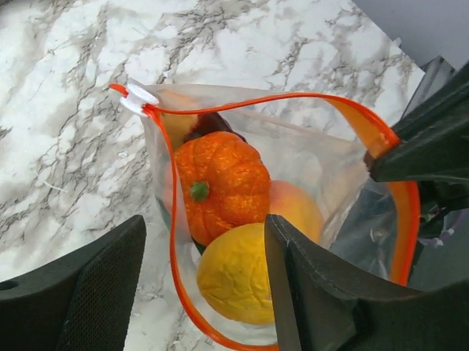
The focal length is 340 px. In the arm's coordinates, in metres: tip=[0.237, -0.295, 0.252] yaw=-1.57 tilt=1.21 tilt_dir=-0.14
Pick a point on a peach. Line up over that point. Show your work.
Peach: pixel (293, 204)
Going straight down, the gripper lands at: (137, 262)
Gap right in the image ≈ 0.089 m
Gap up in the image ≈ 0.030 m
Image right, in the arm's axes = (cos(yaw), sin(yaw)) = (cos(-1.57), sin(-1.57)) = (0.001, -1.000)
Image up, in the arm's axes = (-sin(yaw), cos(yaw)) = (1.000, 0.001)
Move = gap right × image right + gap up × image up = 0.089 × (0.001, -1.000) + 0.030 × (1.000, 0.001) = (0.030, -0.089) m
Target = tip + move = (0.237, -0.295) + (0.030, -0.089) = (0.267, -0.384) m
Length of the move = √(0.030² + (-0.089)²) = 0.094 m
Lined up before moving (within 0.02 m)? 0.094 ≥ 0.02, so no
